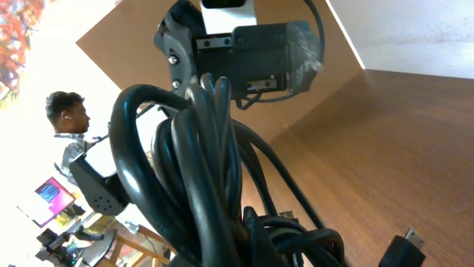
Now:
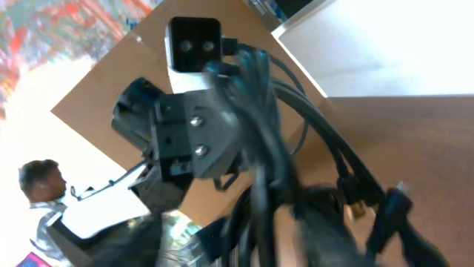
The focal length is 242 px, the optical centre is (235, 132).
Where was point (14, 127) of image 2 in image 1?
[38, 57]
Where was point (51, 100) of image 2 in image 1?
[76, 32]
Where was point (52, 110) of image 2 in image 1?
[77, 42]
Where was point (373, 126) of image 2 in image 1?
[415, 106]
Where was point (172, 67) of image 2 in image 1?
moved
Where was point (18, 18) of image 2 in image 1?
out of view
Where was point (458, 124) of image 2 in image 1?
out of view
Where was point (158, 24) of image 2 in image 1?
out of view
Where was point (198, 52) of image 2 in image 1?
moved
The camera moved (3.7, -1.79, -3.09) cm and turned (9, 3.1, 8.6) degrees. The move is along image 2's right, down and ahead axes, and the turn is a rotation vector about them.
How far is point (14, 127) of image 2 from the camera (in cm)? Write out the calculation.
In image 1: (38, 57)
Lens distortion: small
Corrected for the turn = (38, 57) rotated by (-9, -3.1, -8.6) degrees = (14, 126)
Disparity in y = 126 - 127 = -1 px, too small to triangulate
Estimated depth ≈ 234.1 cm
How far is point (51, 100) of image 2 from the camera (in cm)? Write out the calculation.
In image 1: (76, 32)
Lens distortion: small
Corrected for the turn = (76, 32) rotated by (-9, -3.1, -8.6) degrees = (54, 96)
Disparity in y = 96 - 100 = -4 px, too small to triangulate
Estimated depth ≈ 239.0 cm
